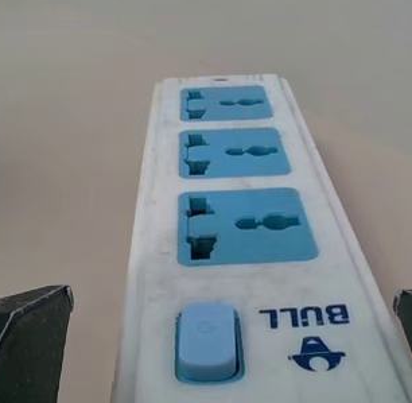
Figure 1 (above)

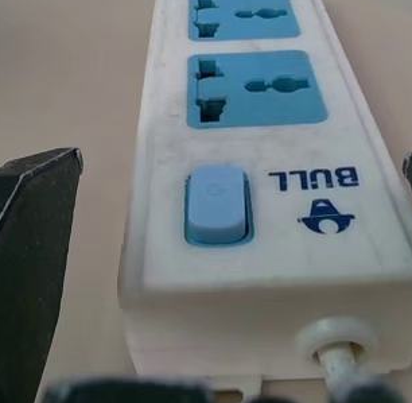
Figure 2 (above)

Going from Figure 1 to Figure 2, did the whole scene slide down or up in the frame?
Up.
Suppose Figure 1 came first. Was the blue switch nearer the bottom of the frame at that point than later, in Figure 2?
Yes.
